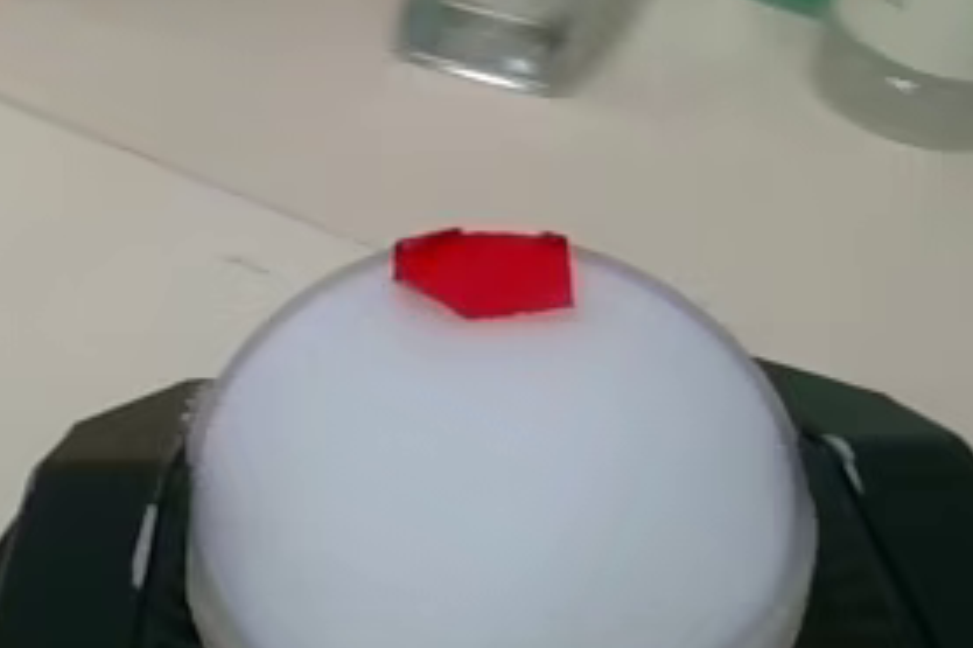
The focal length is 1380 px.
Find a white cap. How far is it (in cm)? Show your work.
Location: (509, 548)
Endpoints: (194, 584), (806, 584)
Span in the image = 806 − 194 = 612 px
True span ≈ 3.2 cm
Depth = focal length × true span / span in the image = 1380 × 3.2 / 612 = 7.2 cm
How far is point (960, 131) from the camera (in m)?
0.382
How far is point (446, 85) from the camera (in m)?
0.391
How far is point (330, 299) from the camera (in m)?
0.085
